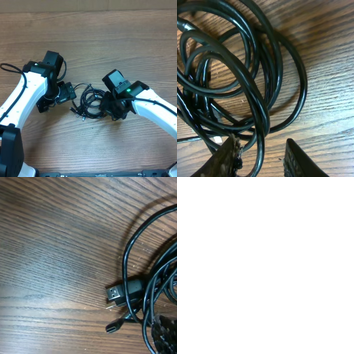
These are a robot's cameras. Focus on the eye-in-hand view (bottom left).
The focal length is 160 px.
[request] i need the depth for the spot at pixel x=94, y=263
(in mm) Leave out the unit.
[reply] 160
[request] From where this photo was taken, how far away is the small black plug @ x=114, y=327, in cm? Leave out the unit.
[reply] 19.6
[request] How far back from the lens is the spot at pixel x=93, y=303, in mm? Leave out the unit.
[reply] 188
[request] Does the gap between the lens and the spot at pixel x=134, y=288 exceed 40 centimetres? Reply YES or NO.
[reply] NO
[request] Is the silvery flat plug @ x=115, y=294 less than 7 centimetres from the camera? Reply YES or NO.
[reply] NO
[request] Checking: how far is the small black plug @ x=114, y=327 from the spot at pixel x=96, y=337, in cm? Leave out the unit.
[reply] 4.0
